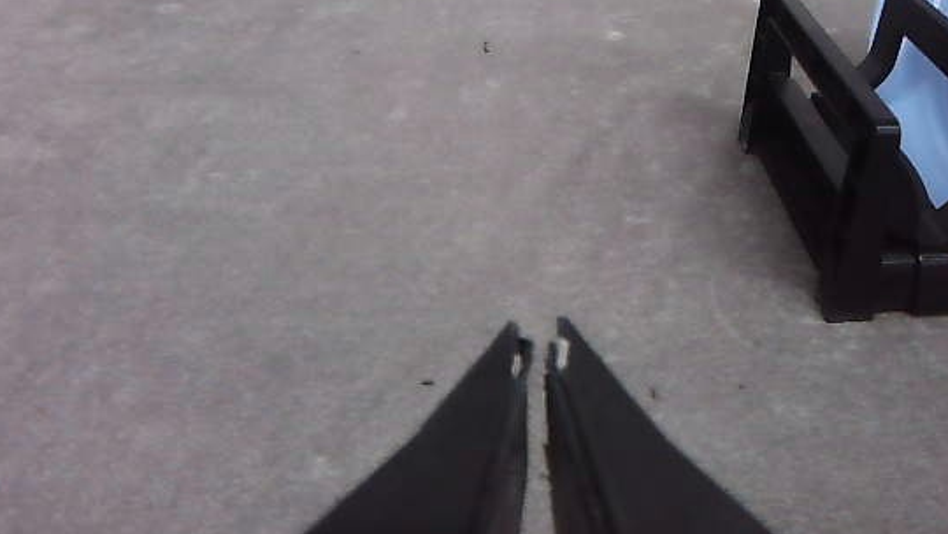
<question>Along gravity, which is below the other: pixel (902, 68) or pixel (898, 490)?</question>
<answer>pixel (898, 490)</answer>
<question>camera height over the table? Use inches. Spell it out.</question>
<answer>eight inches</answer>
